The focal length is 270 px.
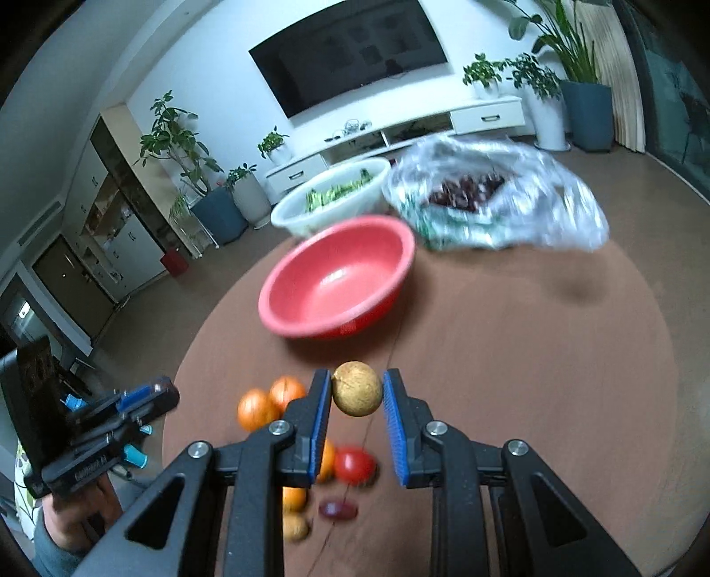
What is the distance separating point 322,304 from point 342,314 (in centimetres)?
11.7

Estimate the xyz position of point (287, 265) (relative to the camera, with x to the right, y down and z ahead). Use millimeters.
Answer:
(-94, -59, 362)

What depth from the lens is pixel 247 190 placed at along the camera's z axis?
204.4 centimetres

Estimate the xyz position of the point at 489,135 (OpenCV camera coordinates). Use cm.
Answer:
(97.8, -127.3, 152.5)

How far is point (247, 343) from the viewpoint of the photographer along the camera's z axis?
0.367 metres

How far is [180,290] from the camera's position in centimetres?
230.8

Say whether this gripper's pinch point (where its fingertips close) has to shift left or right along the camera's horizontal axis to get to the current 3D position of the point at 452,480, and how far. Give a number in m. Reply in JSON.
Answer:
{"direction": "right", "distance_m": 0.024}

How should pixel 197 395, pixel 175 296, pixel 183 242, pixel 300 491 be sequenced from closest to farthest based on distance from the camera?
pixel 300 491
pixel 197 395
pixel 175 296
pixel 183 242

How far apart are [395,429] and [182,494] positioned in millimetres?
71

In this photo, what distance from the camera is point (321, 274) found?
15.05 inches

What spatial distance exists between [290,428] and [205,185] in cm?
285.5

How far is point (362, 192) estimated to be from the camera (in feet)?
1.218

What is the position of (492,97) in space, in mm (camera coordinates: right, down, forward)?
(923, -1426, 1246)

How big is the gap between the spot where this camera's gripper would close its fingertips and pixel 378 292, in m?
0.121

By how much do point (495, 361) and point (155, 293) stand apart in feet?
12.326

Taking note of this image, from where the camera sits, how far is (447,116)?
155.9 cm

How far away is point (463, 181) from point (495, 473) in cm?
40.0

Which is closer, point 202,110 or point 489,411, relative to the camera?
point 489,411

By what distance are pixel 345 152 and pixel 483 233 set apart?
2.082m

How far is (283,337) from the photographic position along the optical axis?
344 millimetres

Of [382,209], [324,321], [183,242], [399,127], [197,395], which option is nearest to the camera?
[324,321]

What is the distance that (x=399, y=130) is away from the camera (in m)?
1.714

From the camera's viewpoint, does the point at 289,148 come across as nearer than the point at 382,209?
No

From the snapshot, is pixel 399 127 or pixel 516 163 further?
pixel 399 127

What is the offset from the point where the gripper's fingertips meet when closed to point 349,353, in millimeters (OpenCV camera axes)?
(-8, 10, 152)

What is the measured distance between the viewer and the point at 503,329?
224mm

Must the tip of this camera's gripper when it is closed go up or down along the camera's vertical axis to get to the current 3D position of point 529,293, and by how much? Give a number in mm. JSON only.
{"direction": "up", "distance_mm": 52}
